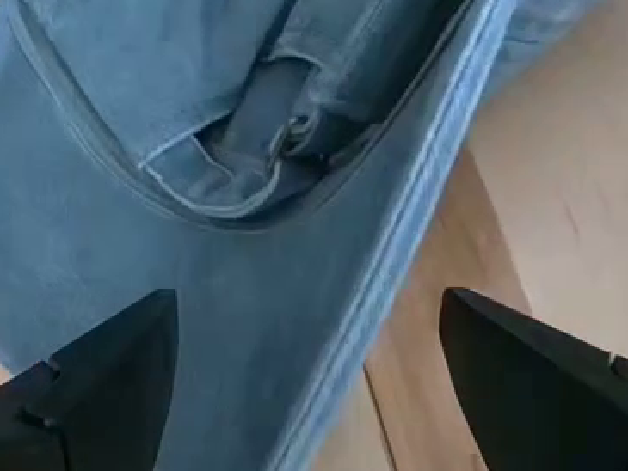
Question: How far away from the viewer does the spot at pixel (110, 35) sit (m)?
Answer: About 0.175 metres

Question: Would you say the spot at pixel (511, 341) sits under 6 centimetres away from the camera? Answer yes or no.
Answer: No

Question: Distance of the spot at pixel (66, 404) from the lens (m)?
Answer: About 0.060 metres

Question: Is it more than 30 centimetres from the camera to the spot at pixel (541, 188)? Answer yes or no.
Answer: No

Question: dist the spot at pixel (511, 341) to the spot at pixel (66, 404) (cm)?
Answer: About 6.2 centimetres

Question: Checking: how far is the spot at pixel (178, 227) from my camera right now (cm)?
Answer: About 15.9 centimetres

